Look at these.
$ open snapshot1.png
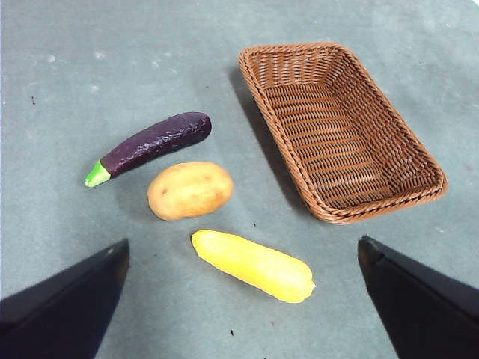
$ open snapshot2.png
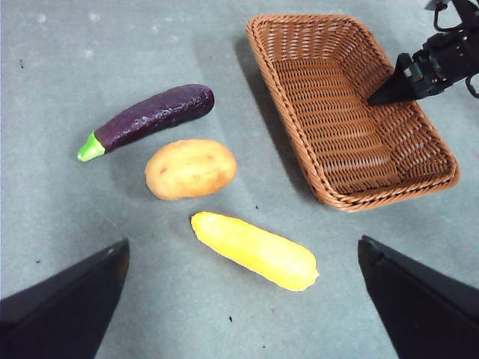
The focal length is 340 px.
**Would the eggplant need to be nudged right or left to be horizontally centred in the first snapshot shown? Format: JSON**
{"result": "right"}

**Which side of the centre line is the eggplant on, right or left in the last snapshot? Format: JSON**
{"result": "left"}

